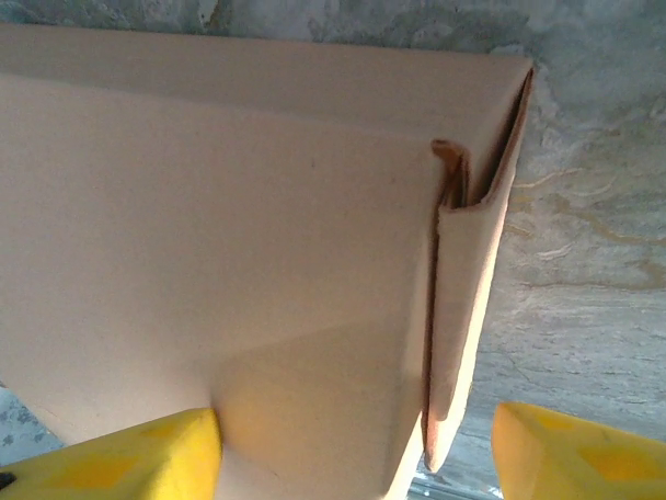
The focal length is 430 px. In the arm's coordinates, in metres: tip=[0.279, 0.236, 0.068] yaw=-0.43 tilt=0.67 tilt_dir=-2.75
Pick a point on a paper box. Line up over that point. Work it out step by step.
Paper box: pixel (252, 227)
Spot straight below the gripper: (444, 252)
Gap right in the picture ≈ -0.020 m
Gap up in the picture ≈ 0.047 m
Picture right, in the arm's axes = (cos(yaw), sin(yaw)) = (cos(-0.43), sin(-0.43)) = (0.909, -0.417)
Picture up, in the arm's axes = (-sin(yaw), cos(yaw)) = (0.417, 0.909)
Move = gap right · picture right + gap up · picture up = -0.020 · (0.909, -0.417) + 0.047 · (0.417, 0.909) = (0.001, 0.051) m
Target = tip + move = (0.279, 0.236) + (0.001, 0.051) = (0.280, 0.287) m
Length of the move = √(0.001² + 0.051²) = 0.051 m
Already lined up (within 0.02 m)? 0.051 ≥ 0.02, so no
